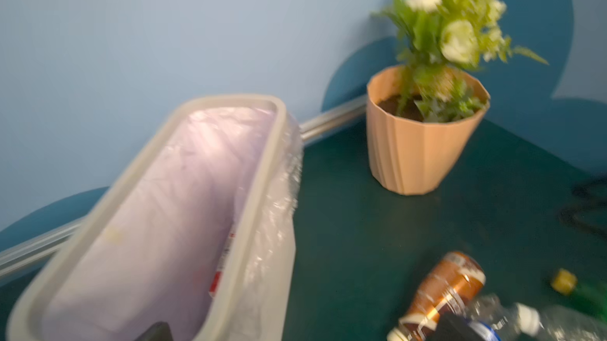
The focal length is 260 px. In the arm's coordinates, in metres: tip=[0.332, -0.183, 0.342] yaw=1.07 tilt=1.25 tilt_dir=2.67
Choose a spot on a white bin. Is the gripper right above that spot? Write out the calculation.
White bin: pixel (210, 182)
Where the gripper would land: below the image
Offset right in the image ≈ -0.130 m
Offset up in the image ≈ 0.214 m
Image right, in the arm's axes = (cos(yaw), sin(yaw)) = (cos(1.07), sin(1.07)) = (0.480, 0.877)
Image up, in the arm's axes = (-sin(yaw), cos(yaw)) = (-0.877, 0.480)
Move = offset right * image right + offset up * image up = -0.130 * (0.480, 0.877) + 0.214 * (-0.877, 0.480) = (-0.250, -0.011) m
Target = tip + move = (0.332, -0.183) + (-0.250, -0.011) = (0.082, -0.194) m
Length of the move = sqrt((-0.250)^2 + (-0.011)^2) = 0.250 m
Lined up (within 0.02 m)? 0.250 >= 0.02, so no
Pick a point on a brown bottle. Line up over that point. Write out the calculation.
Brown bottle: pixel (453, 283)
Where the gripper would land: below the image
Offset right in the image ≈ 0.196 m
Offset up in the image ≈ 0.122 m
Image right, in the arm's axes = (cos(yaw), sin(yaw)) = (cos(1.07), sin(1.07)) = (0.480, 0.877)
Image up, in the arm's axes = (-sin(yaw), cos(yaw)) = (-0.877, 0.480)
Move = offset right * image right + offset up * image up = 0.196 * (0.480, 0.877) + 0.122 * (-0.877, 0.480) = (-0.013, 0.230) m
Target = tip + move = (0.332, -0.183) + (-0.013, 0.230) = (0.319, 0.047) m
Length of the move = sqrt((-0.013)^2 + 0.230^2) = 0.230 m
Lined up to begin with (within 0.02 m)? 0.230 >= 0.02, so no
